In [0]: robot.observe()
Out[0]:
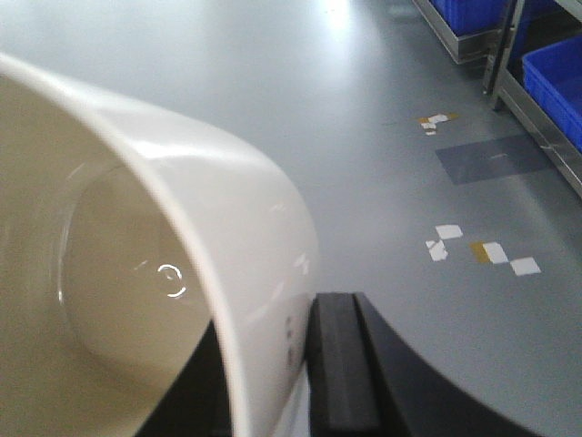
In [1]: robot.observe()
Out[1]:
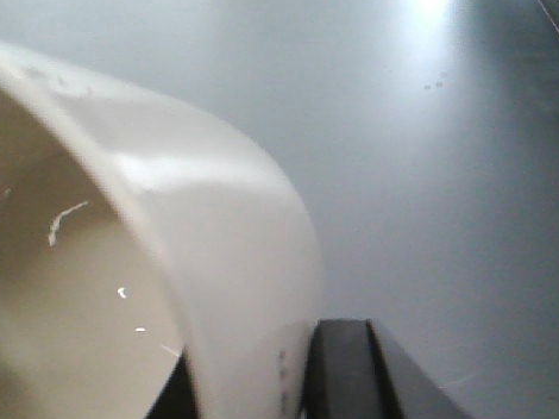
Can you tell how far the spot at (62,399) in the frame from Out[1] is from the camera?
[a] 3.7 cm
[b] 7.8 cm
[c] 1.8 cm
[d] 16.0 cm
[d]
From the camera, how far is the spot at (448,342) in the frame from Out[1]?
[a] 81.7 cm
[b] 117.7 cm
[b]
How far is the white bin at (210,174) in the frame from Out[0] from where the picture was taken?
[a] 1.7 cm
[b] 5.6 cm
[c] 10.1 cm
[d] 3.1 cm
[c]
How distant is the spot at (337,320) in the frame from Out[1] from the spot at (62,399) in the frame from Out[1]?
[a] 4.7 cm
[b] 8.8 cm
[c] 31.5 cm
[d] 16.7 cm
[b]
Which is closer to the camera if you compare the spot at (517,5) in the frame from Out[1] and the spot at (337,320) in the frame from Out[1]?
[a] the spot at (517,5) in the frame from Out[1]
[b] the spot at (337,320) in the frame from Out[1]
[b]
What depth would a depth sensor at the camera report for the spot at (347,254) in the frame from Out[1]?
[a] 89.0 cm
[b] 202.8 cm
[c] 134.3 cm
[c]
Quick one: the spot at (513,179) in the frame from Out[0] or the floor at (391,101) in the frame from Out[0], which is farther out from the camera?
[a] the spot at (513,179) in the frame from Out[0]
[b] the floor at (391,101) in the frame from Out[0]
[b]
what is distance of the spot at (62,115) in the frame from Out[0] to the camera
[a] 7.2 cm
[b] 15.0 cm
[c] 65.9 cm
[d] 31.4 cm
[b]
